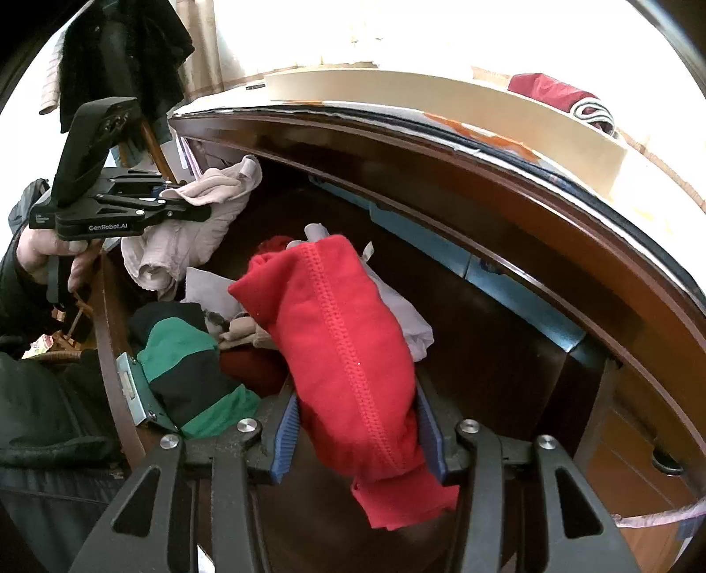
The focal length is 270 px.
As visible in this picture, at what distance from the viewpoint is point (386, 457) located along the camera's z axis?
0.280 ft

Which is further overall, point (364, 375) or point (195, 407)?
point (195, 407)

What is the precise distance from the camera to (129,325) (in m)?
0.15

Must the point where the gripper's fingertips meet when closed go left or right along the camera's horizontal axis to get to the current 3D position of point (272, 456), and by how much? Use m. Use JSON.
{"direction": "left", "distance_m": 0.025}

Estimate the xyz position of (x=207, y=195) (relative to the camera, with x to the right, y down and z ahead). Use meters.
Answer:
(-0.147, -0.107, 0.222)

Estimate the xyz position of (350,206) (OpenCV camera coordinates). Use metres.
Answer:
(-0.009, -0.125, 0.336)

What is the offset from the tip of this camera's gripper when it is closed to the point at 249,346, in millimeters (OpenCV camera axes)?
(-77, -6, 51)

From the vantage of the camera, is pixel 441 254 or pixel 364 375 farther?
pixel 441 254

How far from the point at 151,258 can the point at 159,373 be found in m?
0.14

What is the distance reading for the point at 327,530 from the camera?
13.9cm

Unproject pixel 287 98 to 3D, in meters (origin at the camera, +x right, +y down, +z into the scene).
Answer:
(-0.063, -0.186, 0.189)

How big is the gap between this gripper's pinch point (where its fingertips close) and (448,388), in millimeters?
102

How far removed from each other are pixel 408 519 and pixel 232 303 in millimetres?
207

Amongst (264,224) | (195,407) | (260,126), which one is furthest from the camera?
(264,224)

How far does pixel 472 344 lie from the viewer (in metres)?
0.22

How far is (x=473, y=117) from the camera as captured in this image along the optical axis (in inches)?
3.95

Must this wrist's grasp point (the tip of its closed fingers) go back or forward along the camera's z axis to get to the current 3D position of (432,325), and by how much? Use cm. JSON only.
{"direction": "forward", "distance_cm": 10.1}

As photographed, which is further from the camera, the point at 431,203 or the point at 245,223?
the point at 245,223

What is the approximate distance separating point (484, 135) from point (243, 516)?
0.16 m

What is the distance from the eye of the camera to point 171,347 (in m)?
0.14

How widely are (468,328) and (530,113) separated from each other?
0.18 meters

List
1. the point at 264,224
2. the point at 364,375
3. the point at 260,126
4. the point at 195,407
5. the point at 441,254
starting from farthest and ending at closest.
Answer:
the point at 264,224 → the point at 441,254 → the point at 260,126 → the point at 195,407 → the point at 364,375

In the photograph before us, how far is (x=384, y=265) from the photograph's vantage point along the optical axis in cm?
27.3

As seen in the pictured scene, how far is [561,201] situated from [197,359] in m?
0.21

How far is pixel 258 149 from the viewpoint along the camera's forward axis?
0.24 metres

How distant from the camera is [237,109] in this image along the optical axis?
212mm

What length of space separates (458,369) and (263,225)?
0.954 ft
